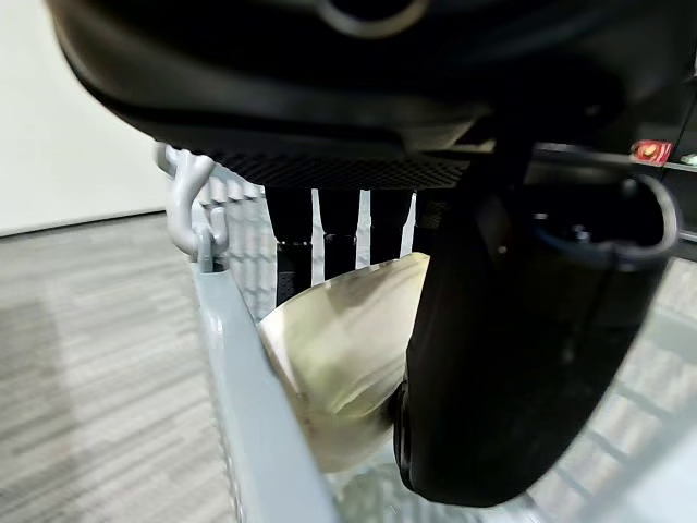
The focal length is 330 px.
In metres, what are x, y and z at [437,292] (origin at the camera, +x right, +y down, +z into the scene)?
(0.015, 0.003, 0.071)

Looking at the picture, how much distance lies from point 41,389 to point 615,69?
51.45 inches

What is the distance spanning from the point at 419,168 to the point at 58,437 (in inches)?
43.74

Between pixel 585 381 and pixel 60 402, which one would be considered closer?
pixel 585 381

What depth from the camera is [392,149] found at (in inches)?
2.46

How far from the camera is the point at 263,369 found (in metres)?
0.094

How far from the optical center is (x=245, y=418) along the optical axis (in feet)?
0.264

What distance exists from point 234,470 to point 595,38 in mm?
97

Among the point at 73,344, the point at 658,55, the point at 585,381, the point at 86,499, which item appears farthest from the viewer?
the point at 73,344

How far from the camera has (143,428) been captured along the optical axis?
0.820 m

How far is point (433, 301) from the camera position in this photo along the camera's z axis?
0.072 metres

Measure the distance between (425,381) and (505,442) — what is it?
0.020 m

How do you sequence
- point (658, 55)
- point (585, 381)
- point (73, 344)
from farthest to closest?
point (73, 344)
point (585, 381)
point (658, 55)

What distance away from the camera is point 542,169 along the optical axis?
0.190ft

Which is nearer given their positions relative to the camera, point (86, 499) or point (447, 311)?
point (447, 311)

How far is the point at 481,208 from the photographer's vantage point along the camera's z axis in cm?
6.3

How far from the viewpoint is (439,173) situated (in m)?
0.076

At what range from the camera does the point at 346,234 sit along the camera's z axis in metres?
0.138

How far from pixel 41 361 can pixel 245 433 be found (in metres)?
1.344

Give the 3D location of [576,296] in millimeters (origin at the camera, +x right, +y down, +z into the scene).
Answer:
(35, 3, 56)

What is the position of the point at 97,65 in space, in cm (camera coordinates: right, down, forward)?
(-3.5, -2.7, 4.2)

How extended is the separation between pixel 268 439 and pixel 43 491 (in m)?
0.980

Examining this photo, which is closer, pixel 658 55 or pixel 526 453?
pixel 658 55
